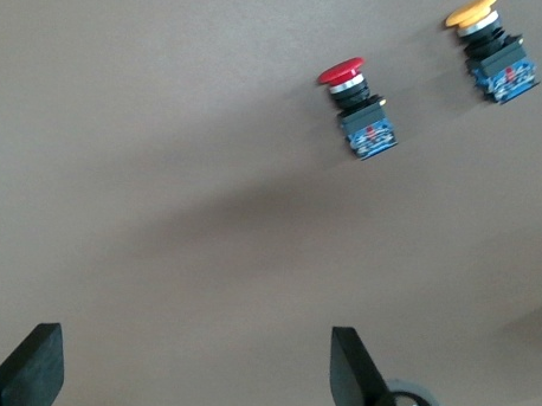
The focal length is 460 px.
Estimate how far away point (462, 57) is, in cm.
37.9
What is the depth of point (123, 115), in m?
0.415
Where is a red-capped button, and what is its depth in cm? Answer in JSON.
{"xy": [342, 72], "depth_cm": 35.9}
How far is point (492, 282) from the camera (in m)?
0.418
